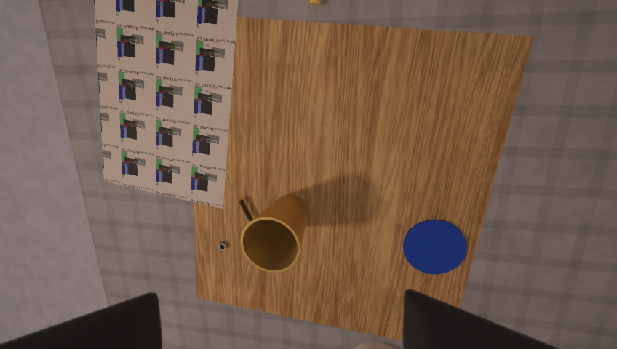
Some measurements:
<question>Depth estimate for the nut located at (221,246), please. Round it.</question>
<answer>22 in.</answer>
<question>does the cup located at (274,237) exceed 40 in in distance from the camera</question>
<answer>No.</answer>
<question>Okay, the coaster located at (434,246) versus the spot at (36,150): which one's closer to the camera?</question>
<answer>The coaster located at (434,246).</answer>
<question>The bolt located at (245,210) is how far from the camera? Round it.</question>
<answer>20 in.</answer>
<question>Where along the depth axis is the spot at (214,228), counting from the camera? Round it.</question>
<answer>22 in.</answer>
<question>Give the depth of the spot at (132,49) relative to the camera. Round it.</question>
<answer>19 in.</answer>
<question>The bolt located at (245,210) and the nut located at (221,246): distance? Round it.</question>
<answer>3 in.</answer>
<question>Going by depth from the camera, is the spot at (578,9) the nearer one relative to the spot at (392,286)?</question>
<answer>Yes.</answer>
